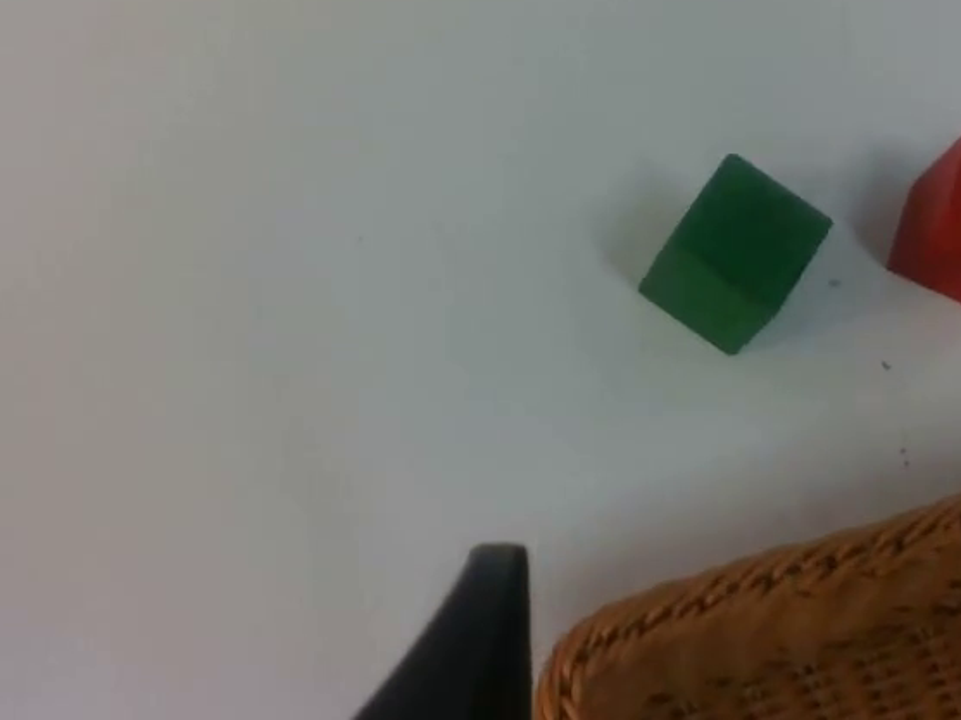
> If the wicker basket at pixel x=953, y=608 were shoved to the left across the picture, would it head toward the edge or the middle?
The middle.
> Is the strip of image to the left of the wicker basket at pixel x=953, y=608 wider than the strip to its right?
Yes.
